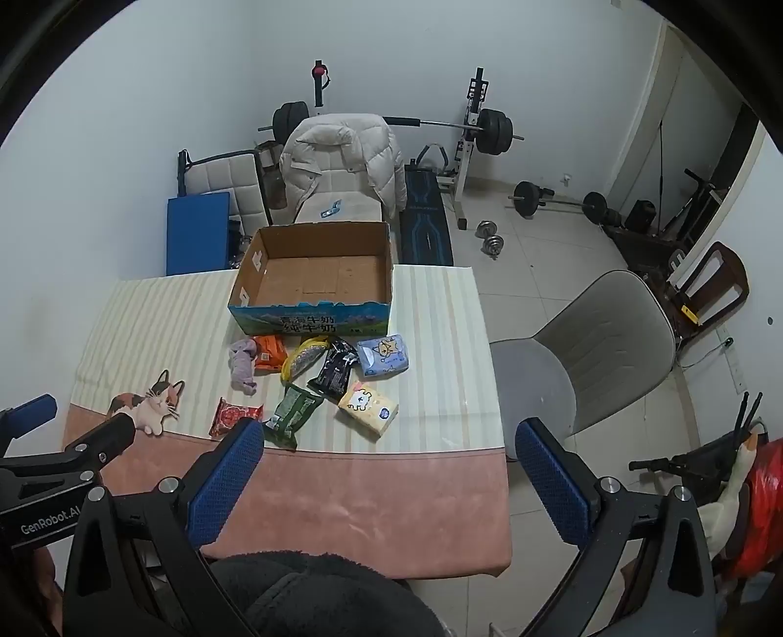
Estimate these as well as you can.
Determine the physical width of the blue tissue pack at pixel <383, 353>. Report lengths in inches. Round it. Probably around 4 inches.
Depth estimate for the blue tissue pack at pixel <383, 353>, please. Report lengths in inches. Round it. It's roughly 22 inches from the lens.
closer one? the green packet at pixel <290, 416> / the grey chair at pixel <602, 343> That would be the green packet.
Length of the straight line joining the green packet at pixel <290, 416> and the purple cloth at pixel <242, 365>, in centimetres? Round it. Estimated: 15 centimetres.
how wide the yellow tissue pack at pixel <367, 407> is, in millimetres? Best guess: 63 millimetres.
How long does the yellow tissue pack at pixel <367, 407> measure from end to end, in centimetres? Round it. Approximately 9 centimetres.
